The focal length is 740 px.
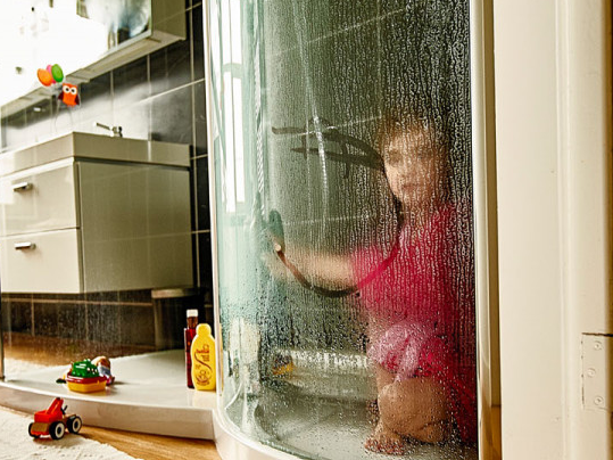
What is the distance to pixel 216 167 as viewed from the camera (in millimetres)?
1180

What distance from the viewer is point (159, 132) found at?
201 centimetres

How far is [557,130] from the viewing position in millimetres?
658

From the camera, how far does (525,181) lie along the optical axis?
0.68 m

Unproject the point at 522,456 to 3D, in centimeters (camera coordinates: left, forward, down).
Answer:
(-20, 70, 21)

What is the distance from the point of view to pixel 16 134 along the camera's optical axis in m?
1.95

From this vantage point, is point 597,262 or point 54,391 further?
point 54,391

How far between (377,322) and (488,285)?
20cm

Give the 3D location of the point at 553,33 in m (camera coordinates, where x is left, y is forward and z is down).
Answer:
(-0.21, 0.66, -0.17)

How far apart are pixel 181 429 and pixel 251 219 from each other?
0.51m

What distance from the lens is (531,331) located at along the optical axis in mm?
684

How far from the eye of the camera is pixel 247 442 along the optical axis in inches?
41.9

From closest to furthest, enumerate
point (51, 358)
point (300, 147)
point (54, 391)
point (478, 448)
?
point (478, 448) → point (300, 147) → point (54, 391) → point (51, 358)

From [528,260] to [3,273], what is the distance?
1438 millimetres

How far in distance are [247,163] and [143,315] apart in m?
0.97

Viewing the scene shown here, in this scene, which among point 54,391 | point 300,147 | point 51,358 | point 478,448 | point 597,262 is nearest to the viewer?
point 597,262

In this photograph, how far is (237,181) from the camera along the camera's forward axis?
1102mm

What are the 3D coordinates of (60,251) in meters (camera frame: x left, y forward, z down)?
(0.63, 1.85, 0.05)

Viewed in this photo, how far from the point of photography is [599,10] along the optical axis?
2.08ft

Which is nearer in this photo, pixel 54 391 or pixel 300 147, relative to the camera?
pixel 300 147

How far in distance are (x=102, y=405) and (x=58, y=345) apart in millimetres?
488

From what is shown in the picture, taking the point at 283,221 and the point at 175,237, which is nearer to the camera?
the point at 283,221

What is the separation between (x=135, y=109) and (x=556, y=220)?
60.6 inches
